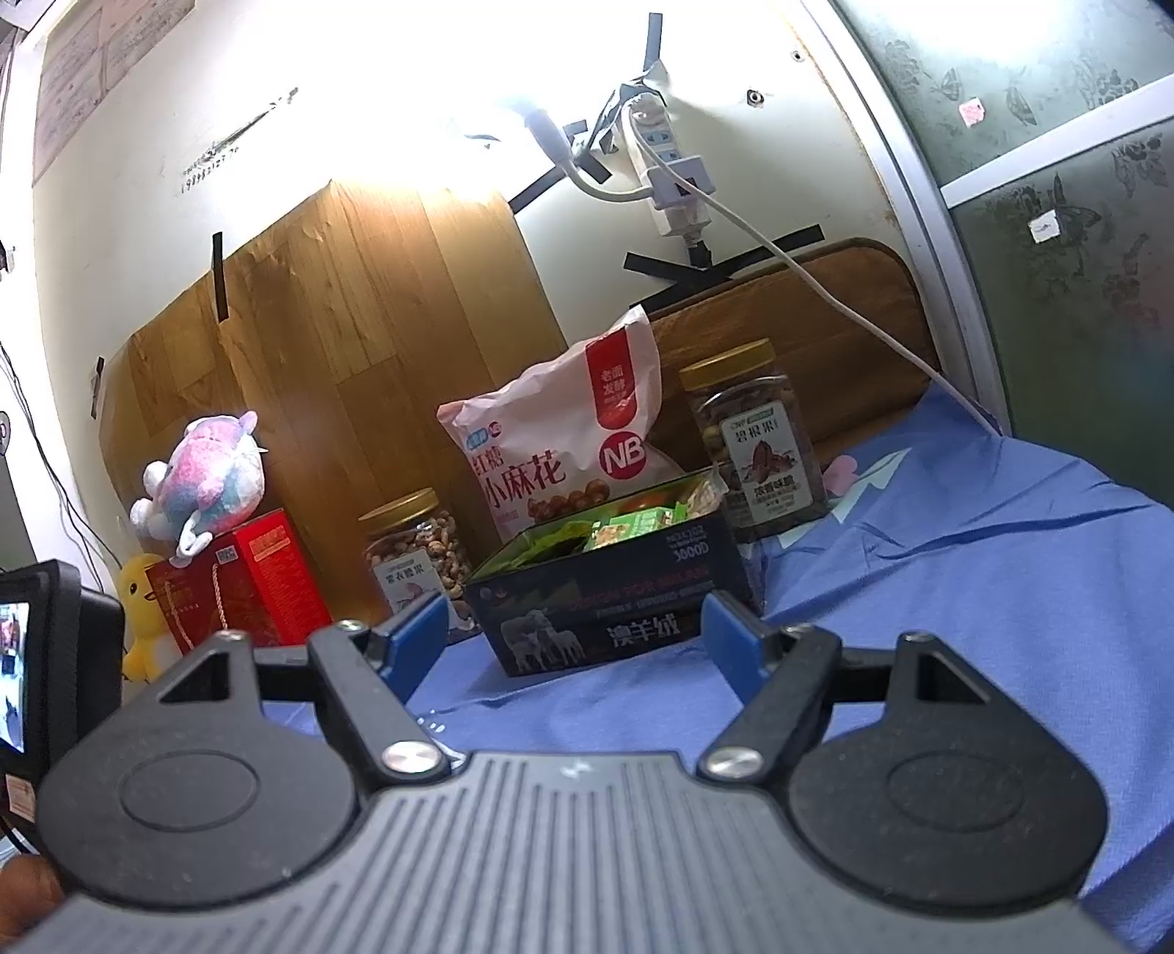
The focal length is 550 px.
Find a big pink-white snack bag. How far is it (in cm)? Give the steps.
Position in the image: (552, 445)
Edges: (479, 481), (660, 389)
Size in pixels = sqrt((660 - 479)^2 + (481 - 389)^2) = 203 px
True size: about 20.0 cm
Depth = focal length * true size / size in pixels = 550 * 20.0 / 203 = 54.2 cm
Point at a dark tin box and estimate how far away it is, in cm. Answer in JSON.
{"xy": [564, 610], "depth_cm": 37.1}
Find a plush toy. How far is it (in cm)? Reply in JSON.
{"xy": [205, 492], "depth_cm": 49.3}
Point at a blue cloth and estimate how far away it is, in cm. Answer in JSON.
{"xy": [1004, 548], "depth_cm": 25.3}
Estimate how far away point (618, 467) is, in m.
0.48
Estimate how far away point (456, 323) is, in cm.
56.9
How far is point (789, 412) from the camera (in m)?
0.44
